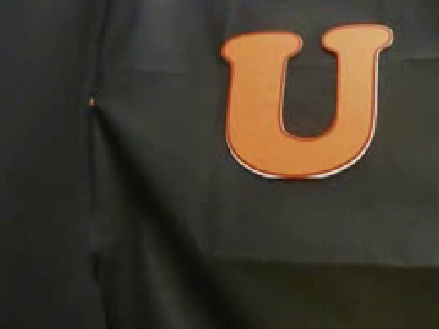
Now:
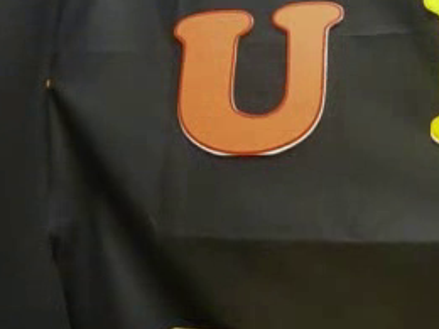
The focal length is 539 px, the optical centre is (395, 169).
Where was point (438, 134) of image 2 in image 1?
out of view
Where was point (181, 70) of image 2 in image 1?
[229, 90]
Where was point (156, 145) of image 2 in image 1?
[203, 166]
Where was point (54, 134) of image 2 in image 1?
[99, 151]
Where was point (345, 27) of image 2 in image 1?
[395, 51]
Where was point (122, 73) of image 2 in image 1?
[169, 92]
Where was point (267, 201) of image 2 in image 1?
[316, 223]
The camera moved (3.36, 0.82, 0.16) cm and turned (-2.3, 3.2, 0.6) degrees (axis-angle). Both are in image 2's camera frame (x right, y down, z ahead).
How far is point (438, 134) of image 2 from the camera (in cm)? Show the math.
In image 1: out of view, so can't triangulate
Estimated depth: about 86.3 cm
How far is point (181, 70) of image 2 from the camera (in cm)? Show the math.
In image 1: (229, 90)
Lens distortion: too large to triangulate
Estimated depth: about 89.4 cm
